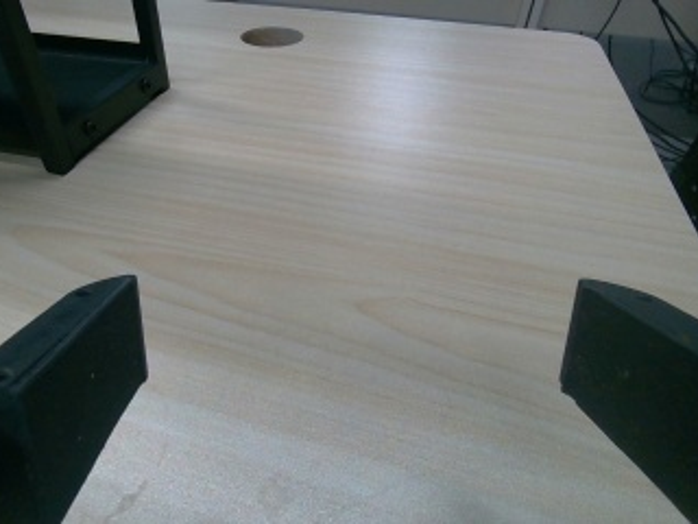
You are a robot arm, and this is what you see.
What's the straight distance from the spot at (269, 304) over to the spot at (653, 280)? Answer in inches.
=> About 2.9 in
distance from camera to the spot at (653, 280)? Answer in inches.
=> About 3.7 in
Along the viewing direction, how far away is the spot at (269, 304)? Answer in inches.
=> About 3.2 in
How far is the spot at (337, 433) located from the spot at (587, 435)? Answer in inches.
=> About 1.4 in
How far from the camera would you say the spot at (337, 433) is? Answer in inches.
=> About 2.6 in
